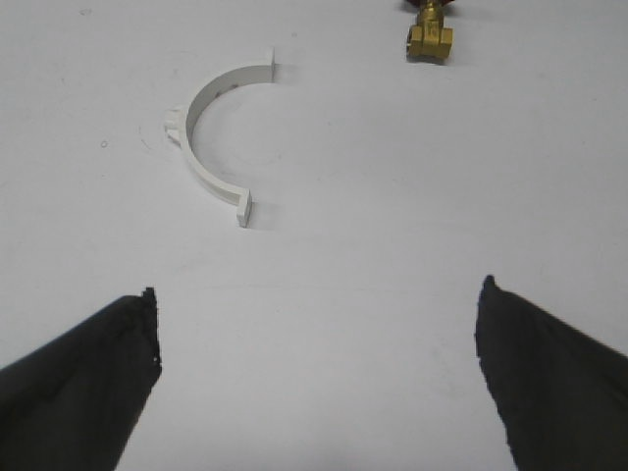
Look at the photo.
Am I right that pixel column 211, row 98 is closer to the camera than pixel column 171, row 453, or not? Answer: nope
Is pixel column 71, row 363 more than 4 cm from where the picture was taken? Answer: yep
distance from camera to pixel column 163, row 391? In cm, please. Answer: It's 29.6 cm away.
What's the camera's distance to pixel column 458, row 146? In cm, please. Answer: Roughly 37.9 cm.
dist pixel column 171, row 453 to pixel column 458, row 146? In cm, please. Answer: About 29.1 cm.
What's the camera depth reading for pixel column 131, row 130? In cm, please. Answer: Maybe 37.6 cm.
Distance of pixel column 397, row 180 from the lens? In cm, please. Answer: That's 36.4 cm.
